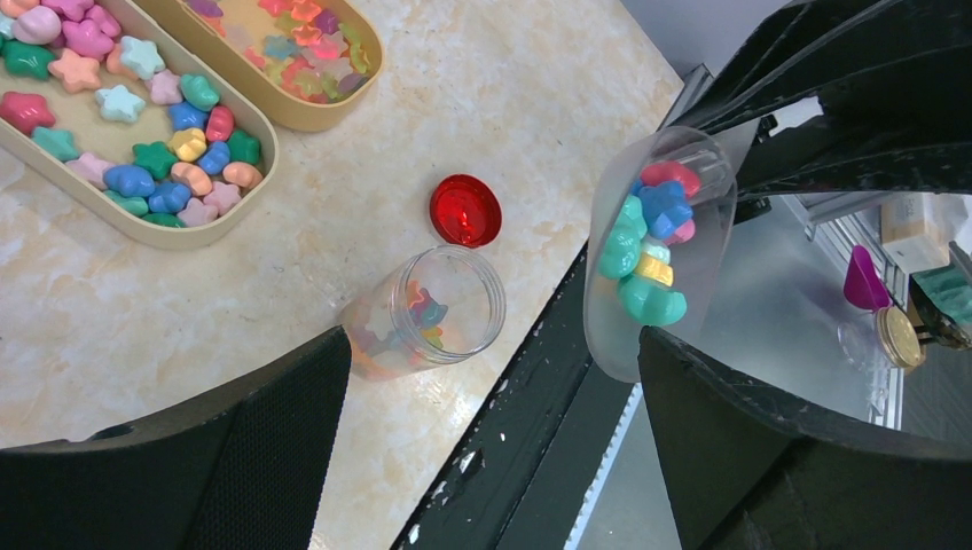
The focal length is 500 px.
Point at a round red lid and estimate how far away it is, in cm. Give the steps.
Location: (463, 206)
Opposite edges: (438, 185), (492, 239)
Size in pixels = √((492 - 438)² + (239 - 185)²) = 76 px
Actual size ≈ 6.4 cm
Depth = focal length × actual size / size in pixels = 500 × 6.4 / 76 = 42.1 cm
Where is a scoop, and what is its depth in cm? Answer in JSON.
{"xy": [865, 292], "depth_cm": 72.8}
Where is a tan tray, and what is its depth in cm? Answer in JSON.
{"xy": [106, 138], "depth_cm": 29.4}
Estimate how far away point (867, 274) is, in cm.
72.0
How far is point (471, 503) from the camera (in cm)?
35.9
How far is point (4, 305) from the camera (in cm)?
25.5
